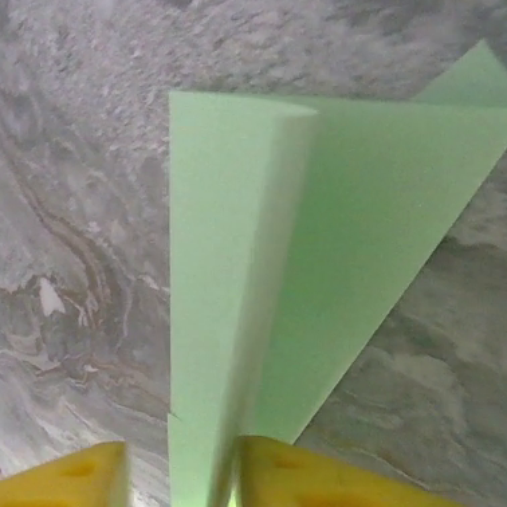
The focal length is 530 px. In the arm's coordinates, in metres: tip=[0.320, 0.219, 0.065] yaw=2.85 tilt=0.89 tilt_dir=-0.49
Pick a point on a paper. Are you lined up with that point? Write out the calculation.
Paper: pixel (378, 211)
Going straight down, the gripper lands at: (342, 376)
Error right in the picture ≈ 0.009 m
Error up in the picture ≈ 0.040 m
Picture right, in the arm's axes = (cos(yaw), sin(yaw)) = (cos(2.85), sin(2.85)) = (-0.958, 0.287)
Picture up, in the arm's axes = (-sin(yaw), cos(yaw)) = (-0.287, -0.958)
Move = error right × picture right + error up × picture up = 0.009 × (-0.958, 0.287) + 0.040 × (-0.287, -0.958) = (-0.020, -0.036) m
New position = tip + move = (0.320, 0.219) + (-0.020, -0.036) = (0.300, 0.183) m
Length of the move = √((-0.020)² + (-0.036)²) = 0.041 m
Lined up (within 0.02 m)? 0.041 ≥ 0.02, so no
